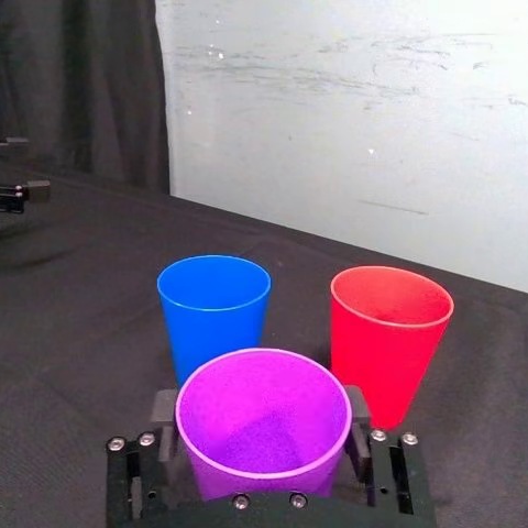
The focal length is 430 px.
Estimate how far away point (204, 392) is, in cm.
17.6
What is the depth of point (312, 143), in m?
0.782
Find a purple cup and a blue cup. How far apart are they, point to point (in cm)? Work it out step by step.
Purple cup: pixel (264, 415), depth ≈ 18.7 cm
Blue cup: pixel (212, 294), depth ≈ 28.2 cm
Offset across the image ≈ 5.4 cm
Depth offset = 28.2 − 18.7 = 9.5 cm
Distance = √(offset across the image² + depth offset²) = √(5.4² + 9.5²) = 10.9 cm
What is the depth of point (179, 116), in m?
0.938
